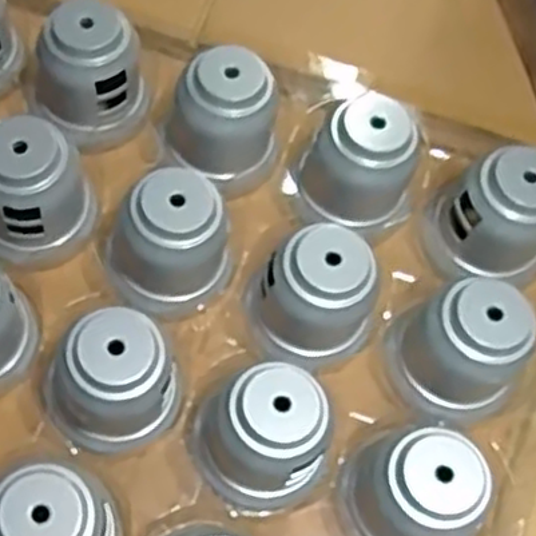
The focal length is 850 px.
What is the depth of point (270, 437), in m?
0.492
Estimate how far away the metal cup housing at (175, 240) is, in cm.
57.4
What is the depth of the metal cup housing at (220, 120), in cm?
60.6
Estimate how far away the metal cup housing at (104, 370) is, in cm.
54.0
